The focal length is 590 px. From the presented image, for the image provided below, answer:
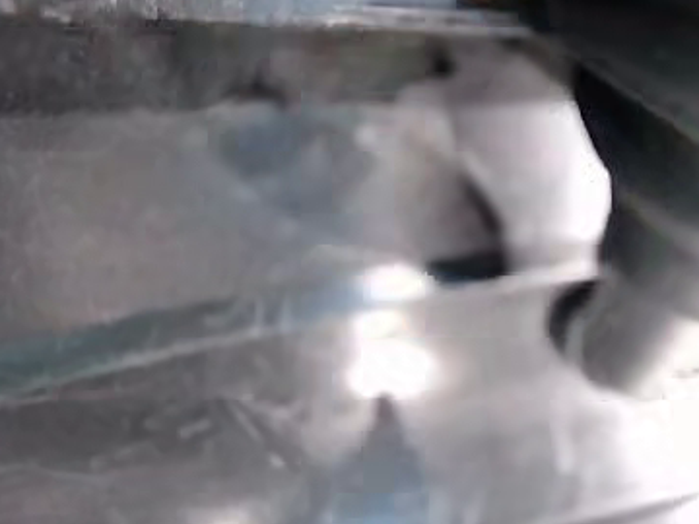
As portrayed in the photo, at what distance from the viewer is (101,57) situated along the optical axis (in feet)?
0.306

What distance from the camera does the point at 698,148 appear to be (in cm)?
6.0

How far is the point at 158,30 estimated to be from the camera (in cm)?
9.3

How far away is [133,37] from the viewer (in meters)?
0.092

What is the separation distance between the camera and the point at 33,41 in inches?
3.59

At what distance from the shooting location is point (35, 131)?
0.384 feet
